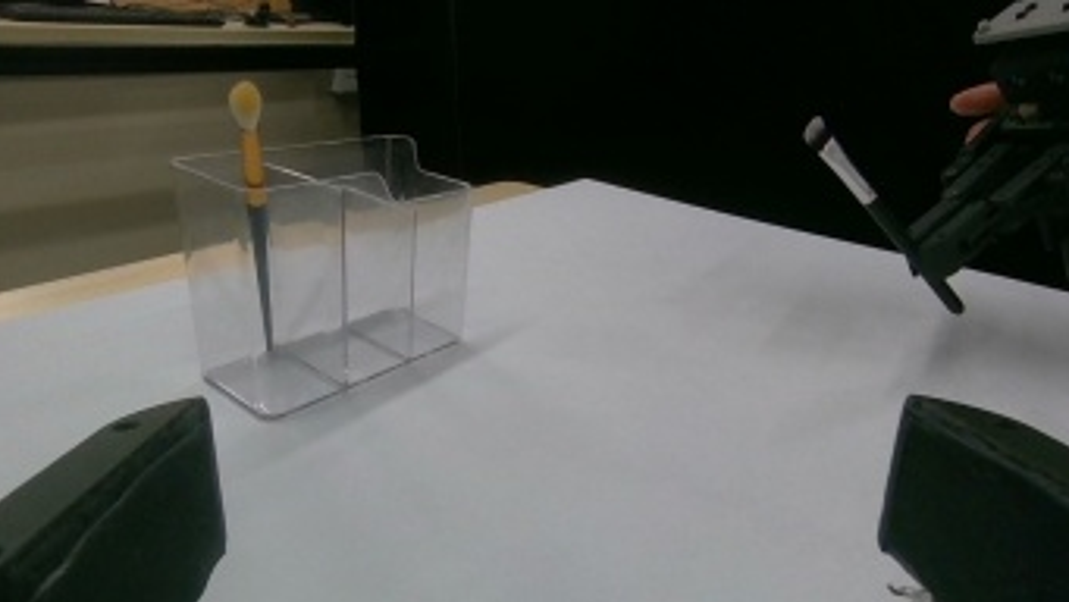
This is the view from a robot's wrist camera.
Out of the organizer and the makeup brush at pixel 246,95, closest to the camera is the makeup brush.
The estimated width of the organizer is 12.9 centimeters.
Measured point to point, the makeup brush at pixel 246,95 and the organizer at pixel 355,261 are 9.1 centimeters apart.
